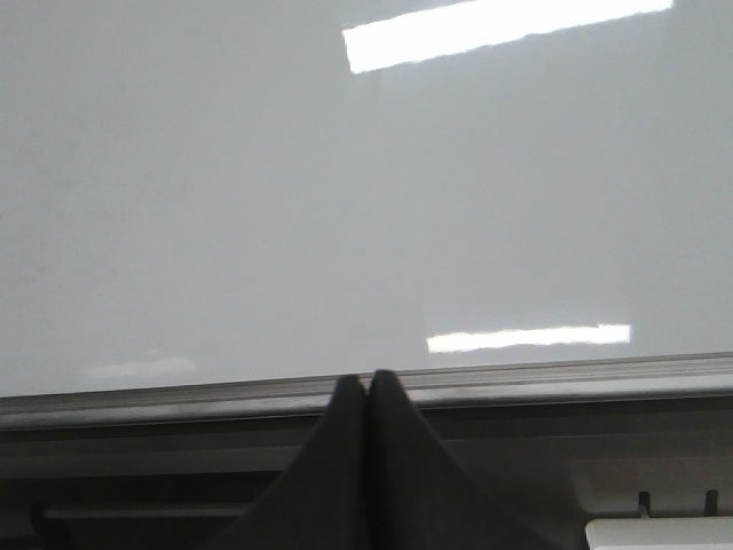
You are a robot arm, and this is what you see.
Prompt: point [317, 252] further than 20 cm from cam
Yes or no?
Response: yes

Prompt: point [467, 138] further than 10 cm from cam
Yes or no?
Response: yes

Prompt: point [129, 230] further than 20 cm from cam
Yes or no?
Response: yes

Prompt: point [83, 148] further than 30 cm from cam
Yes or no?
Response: yes

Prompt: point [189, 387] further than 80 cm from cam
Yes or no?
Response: no

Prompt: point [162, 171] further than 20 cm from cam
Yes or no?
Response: yes

